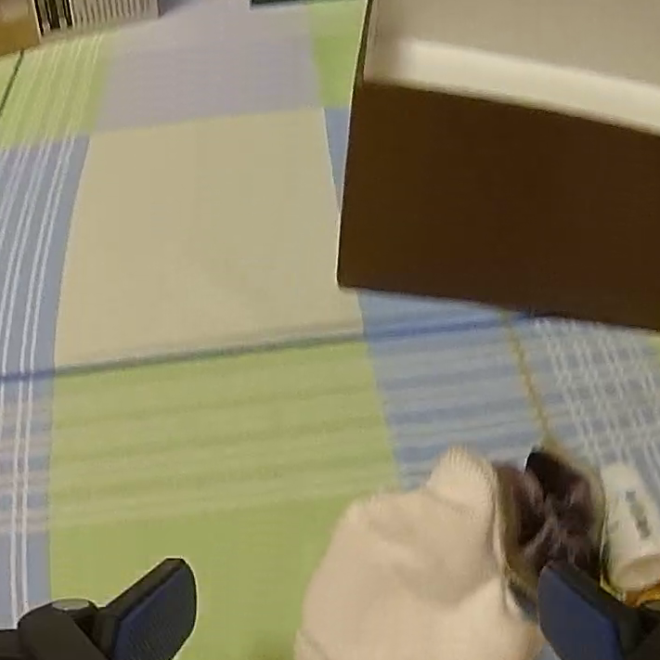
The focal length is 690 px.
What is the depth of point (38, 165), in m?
0.364
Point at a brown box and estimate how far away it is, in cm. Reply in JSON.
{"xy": [545, 78], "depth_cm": 44.9}
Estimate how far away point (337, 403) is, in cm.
30.4
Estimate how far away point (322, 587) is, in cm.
20.9
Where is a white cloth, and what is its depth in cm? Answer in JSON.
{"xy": [416, 635], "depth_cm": 20.4}
